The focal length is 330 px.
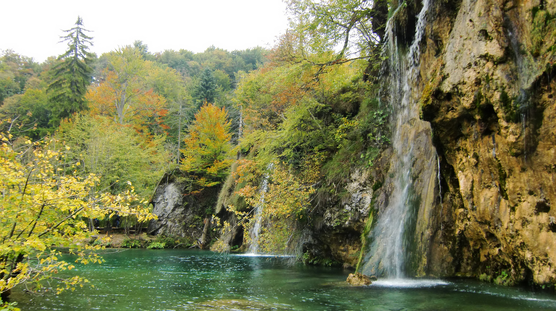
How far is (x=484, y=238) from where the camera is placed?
7383 mm

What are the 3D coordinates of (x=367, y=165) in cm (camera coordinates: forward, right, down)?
(1155, 317, 35)

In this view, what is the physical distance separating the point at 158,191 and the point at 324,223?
17317 mm

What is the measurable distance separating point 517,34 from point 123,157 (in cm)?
2425

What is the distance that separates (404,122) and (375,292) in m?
5.43

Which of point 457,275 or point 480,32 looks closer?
point 480,32

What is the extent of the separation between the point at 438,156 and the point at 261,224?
1105cm

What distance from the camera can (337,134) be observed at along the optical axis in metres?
12.6

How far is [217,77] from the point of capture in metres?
44.3

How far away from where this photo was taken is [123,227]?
26.4 metres

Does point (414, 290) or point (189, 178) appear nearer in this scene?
point (414, 290)

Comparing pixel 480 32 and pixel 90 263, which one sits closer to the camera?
pixel 480 32

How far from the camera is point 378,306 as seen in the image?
6.20m

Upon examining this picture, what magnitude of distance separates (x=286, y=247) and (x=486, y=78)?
9758mm

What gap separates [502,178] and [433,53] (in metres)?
3.99

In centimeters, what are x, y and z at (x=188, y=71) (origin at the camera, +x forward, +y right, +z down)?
(5544, -1515, -1416)

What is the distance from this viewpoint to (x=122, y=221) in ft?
85.8

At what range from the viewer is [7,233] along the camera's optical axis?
499cm

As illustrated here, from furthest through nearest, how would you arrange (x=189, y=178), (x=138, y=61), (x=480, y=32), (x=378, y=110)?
(x=138, y=61)
(x=189, y=178)
(x=378, y=110)
(x=480, y=32)

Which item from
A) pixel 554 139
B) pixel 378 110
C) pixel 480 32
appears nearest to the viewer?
pixel 554 139

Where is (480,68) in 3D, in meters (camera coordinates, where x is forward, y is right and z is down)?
(6.47, 4.00, -1.71)

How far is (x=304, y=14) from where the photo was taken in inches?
526

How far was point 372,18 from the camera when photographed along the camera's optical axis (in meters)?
13.3
